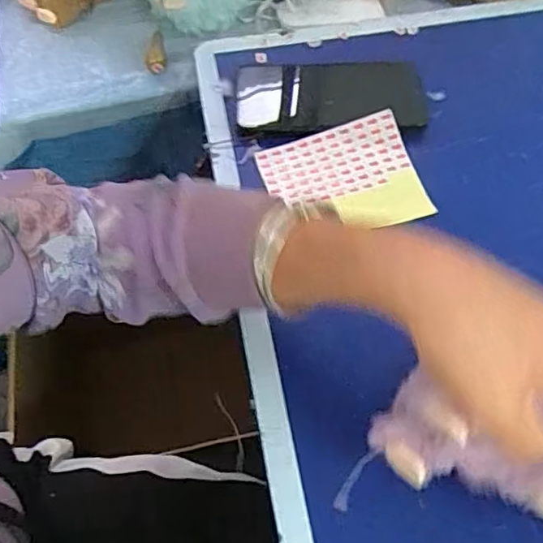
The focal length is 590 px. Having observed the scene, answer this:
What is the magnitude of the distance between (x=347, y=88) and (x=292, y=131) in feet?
0.220

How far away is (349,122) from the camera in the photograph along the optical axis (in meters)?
0.492

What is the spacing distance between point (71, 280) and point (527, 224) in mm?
347

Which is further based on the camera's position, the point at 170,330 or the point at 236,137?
the point at 170,330

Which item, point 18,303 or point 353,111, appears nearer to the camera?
point 18,303

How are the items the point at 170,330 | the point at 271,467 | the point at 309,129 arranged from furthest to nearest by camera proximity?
the point at 170,330, the point at 309,129, the point at 271,467

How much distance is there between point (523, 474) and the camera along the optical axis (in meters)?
0.307

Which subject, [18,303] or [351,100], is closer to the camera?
[18,303]

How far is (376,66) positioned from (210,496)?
1.283ft

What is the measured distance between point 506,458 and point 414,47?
401 millimetres

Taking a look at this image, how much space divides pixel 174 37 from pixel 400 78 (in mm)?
240

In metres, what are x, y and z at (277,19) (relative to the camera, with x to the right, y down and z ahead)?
(0.006, -0.275, 0.626)

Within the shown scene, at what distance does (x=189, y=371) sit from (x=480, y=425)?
28.47 inches

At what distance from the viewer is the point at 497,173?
19.27 inches

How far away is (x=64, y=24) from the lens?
0.580 m

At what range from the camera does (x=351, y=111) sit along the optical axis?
495 mm

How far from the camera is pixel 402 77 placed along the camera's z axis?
1.639 feet

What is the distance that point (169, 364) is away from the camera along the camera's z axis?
971 mm

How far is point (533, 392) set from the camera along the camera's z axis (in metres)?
0.279

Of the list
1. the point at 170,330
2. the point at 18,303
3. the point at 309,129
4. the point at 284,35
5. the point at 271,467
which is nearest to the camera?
the point at 18,303

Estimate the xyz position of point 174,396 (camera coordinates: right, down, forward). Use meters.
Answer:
(-0.159, 0.204, 0.970)

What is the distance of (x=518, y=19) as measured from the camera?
0.565m

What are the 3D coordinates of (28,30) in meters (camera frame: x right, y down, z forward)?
(-0.249, -0.247, 0.582)
